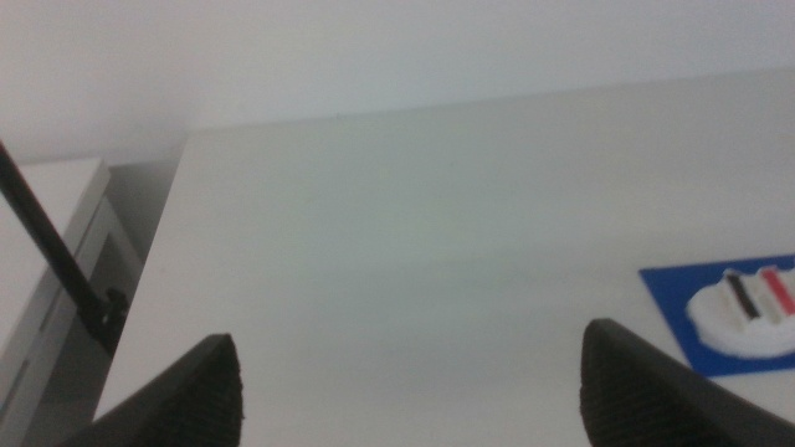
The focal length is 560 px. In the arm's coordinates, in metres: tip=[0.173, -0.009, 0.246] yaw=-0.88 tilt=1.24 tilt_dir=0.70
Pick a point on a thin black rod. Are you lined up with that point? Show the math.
Thin black rod: at (56, 253)
Spot straight below the gripper: below the picture
Error right in the picture ≈ -0.288 m
Error up in the picture ≈ 0.267 m
Picture right, in the arm's axes = (cos(yaw), sin(yaw)) = (cos(-0.88), sin(-0.88)) = (0.637, -0.771)
Picture up, in the arm's axes = (-sin(yaw), cos(yaw)) = (0.771, 0.637)
Move = error right × picture right + error up × picture up = -0.288 × (0.637, -0.771) + 0.267 × (0.771, 0.637) = (0.022, 0.392) m
Goal = tip + move = (0.173, -0.009) + (0.022, 0.392) = (0.195, 0.383) m
Distance to move = √(0.022² + 0.392²) = 0.393 m
Lined up (within 0.02 m)? 0.393 ≥ 0.02, so no
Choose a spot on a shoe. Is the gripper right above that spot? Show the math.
Shoe: at (748, 308)
Spot straight below the gripper: below the picture
Error right in the picture ≈ 0.211 m
Error up in the picture ≈ 0.166 m
Picture right, in the arm's axes = (cos(yaw), sin(yaw)) = (cos(-0.88), sin(-0.88)) = (0.637, -0.771)
Picture up, in the arm's axes = (-sin(yaw), cos(yaw)) = (0.771, 0.637)
Move = error right × picture right + error up × picture up = 0.211 × (0.637, -0.771) + 0.166 × (0.771, 0.637) = (0.262, -0.057) m
Goal = tip + move = (0.173, -0.009) + (0.262, -0.057) = (0.435, -0.066) m
Distance to move = √(0.262² + (-0.057)²) = 0.268 m
Lined up (within 0.02 m)? 0.268 ≥ 0.02, so no
